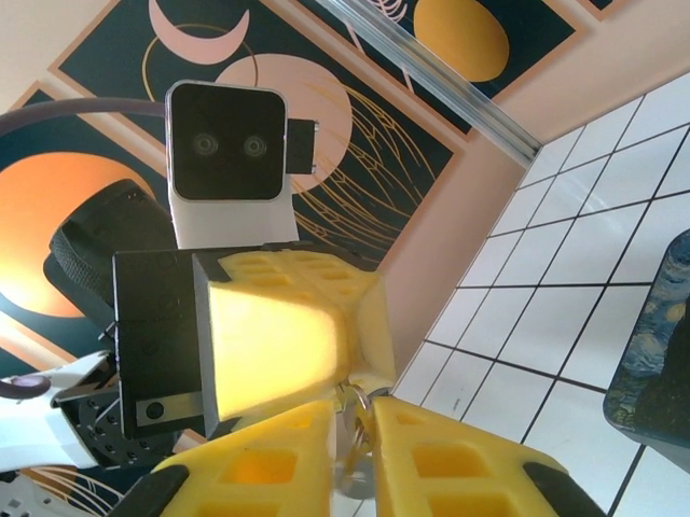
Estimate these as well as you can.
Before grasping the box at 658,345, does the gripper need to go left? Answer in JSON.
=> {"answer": false}
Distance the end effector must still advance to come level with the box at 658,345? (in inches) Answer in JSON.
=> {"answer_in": 4.4}
